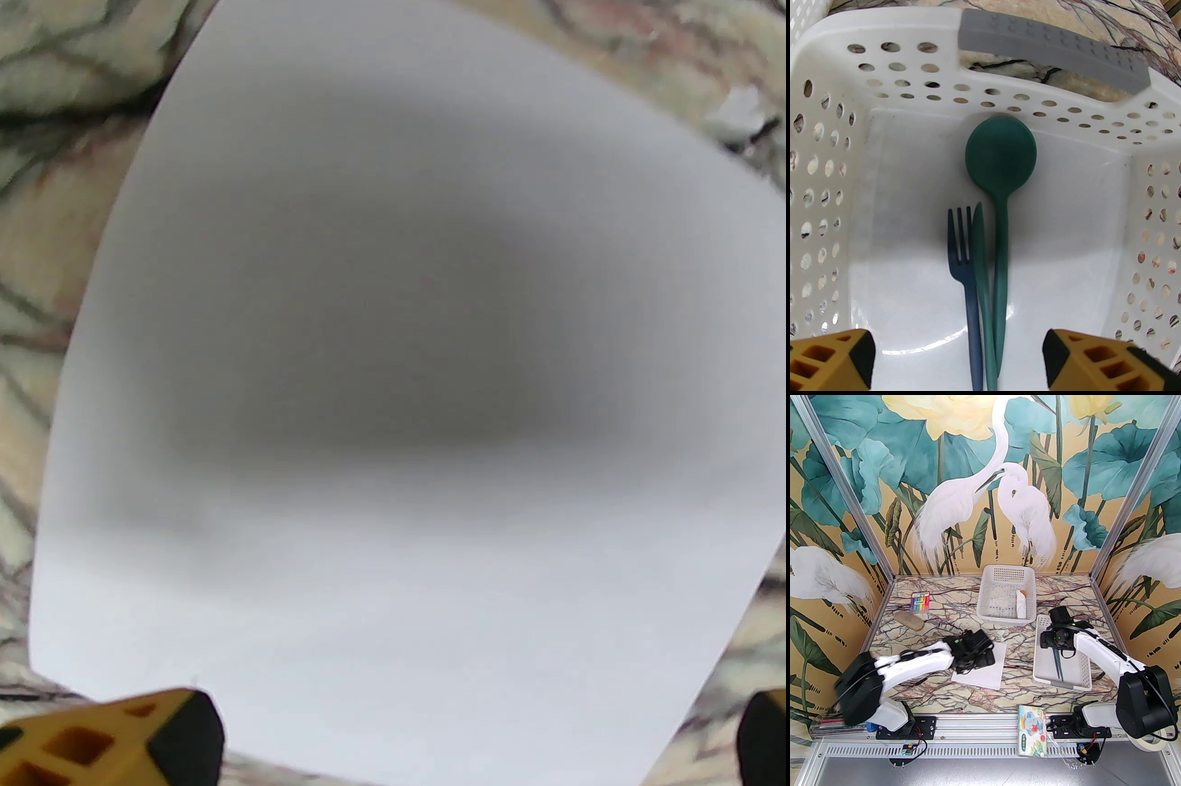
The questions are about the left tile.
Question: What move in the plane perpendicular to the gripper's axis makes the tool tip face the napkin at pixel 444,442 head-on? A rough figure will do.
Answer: Left 0 centimetres and up 2 centimetres.

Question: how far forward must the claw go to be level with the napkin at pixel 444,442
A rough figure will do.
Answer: 6 centimetres.

